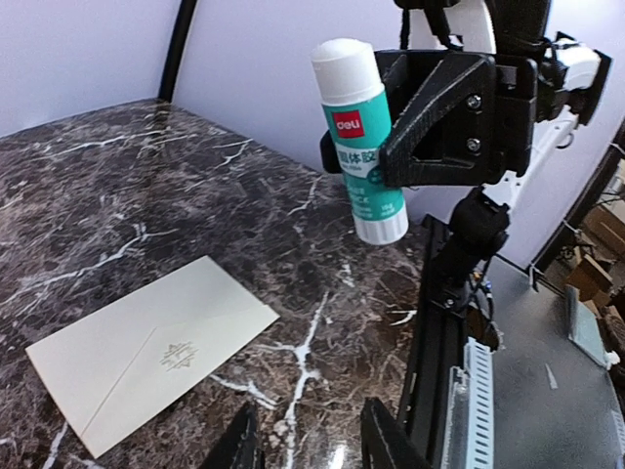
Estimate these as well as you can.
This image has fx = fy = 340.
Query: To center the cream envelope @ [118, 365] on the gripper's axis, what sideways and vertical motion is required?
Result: 15.2 cm to the left, 10.1 cm down
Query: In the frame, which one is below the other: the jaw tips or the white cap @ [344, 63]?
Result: the jaw tips
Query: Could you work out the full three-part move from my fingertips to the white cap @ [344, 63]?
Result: 1.0 cm to the right, 9.8 cm up, 5.1 cm forward
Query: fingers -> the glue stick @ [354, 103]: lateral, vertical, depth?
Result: 1.4 cm to the right, 8.5 cm up, 5.3 cm forward
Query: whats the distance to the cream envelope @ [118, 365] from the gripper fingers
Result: 21.0 cm
